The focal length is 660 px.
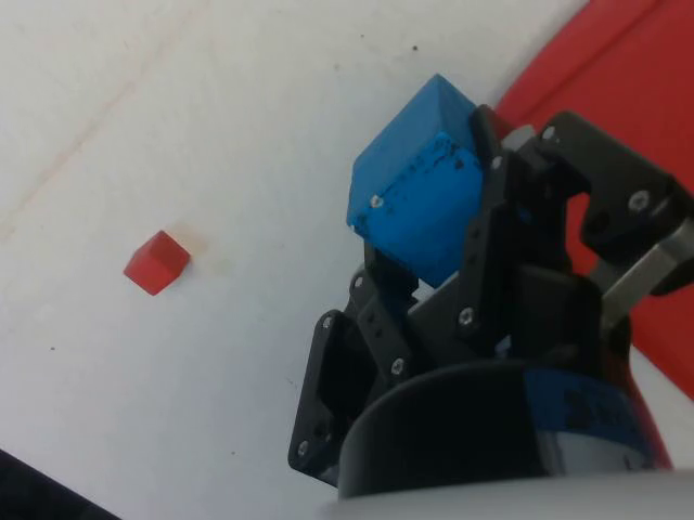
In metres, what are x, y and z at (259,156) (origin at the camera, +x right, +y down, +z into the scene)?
(-0.059, -0.077, 0.437)

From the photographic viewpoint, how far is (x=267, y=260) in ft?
1.592

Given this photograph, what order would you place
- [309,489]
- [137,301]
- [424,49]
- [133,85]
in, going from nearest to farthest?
[424,49] < [133,85] < [137,301] < [309,489]

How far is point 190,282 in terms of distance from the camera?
0.505m

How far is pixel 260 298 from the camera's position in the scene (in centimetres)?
50.7

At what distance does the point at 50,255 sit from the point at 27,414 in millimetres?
198

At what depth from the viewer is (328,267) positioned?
19.02 inches

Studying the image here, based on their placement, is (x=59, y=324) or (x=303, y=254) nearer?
(x=303, y=254)

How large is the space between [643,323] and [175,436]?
1.354 ft

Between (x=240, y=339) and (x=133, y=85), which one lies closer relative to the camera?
(x=133, y=85)

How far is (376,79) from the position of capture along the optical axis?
1.307ft

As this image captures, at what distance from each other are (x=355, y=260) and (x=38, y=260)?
0.244m

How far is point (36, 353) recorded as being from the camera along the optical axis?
56.9cm

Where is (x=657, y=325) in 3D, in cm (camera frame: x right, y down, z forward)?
(22.0, 3.8, 47.6)

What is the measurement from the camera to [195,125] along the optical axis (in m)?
0.429

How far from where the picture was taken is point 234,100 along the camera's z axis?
416mm

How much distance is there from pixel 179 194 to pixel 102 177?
0.054 m

